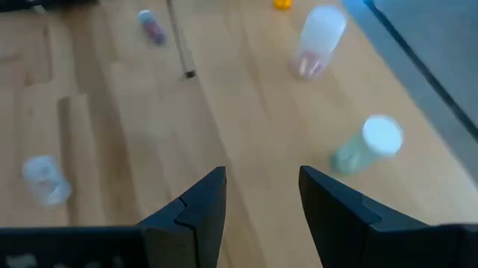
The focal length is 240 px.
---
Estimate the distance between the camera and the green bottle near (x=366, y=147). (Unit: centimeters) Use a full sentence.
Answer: The depth of the green bottle near (x=366, y=147) is 15.7 centimetres.
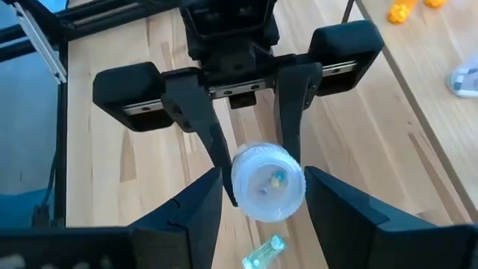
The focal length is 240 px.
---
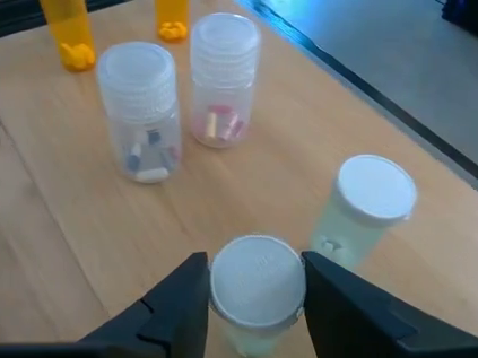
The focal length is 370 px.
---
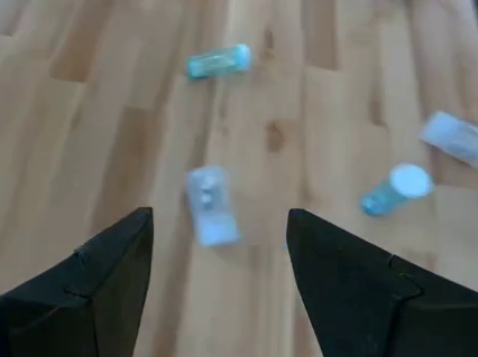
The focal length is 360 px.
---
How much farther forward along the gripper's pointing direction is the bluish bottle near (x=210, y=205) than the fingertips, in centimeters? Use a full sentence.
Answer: Measured along the approach axis, the fingertips are short of the bluish bottle near (x=210, y=205) by 17.2 centimetres.
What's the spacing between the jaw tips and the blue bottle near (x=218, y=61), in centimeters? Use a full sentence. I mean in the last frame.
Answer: The separation between the fingertips and the blue bottle near (x=218, y=61) measures 29.3 centimetres.
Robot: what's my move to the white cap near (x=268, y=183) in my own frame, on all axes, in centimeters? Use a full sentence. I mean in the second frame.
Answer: The TCP reaches the white cap near (x=268, y=183) after a tool-frame translation of 0.1 centimetres to the right, 0.3 centimetres down and 0.1 centimetres back.
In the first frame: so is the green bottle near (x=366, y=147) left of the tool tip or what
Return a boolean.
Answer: false
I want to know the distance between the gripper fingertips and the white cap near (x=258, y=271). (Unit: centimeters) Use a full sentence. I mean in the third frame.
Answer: Distance from the claw tips to the white cap near (x=258, y=271) is estimated at 1.1 centimetres.
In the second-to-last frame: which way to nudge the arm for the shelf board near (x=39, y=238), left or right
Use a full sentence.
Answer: In the photo, the shelf board near (x=39, y=238) is found to the left of the gripper.
